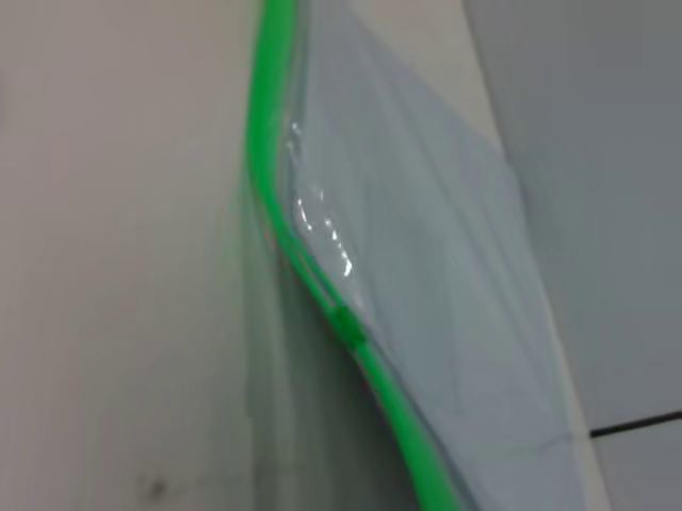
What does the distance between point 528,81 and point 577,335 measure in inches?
7.05

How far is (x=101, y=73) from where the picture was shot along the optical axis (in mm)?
197

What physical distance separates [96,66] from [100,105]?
0.044 feet

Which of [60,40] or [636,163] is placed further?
[636,163]

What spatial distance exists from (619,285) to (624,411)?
0.07 meters

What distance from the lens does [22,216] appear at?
0.16m

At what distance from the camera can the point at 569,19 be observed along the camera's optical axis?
43.4cm

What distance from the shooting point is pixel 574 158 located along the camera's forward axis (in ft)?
1.38

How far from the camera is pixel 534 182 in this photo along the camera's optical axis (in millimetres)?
441

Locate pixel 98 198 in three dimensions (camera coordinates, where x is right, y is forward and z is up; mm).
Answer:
(-70, 181, 16)

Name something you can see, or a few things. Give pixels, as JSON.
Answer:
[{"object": "bag", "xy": [426, 267]}, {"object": "zipper", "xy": [268, 160]}]

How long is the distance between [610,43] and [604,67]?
1.6cm

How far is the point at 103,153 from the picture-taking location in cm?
18.8

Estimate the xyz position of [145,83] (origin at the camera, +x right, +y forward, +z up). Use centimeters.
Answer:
(-6.5, 21.0, 5.6)

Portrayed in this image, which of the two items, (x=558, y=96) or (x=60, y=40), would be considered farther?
(x=558, y=96)

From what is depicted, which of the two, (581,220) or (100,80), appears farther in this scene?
(581,220)

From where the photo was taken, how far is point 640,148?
391 mm

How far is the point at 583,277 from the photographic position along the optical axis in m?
0.41
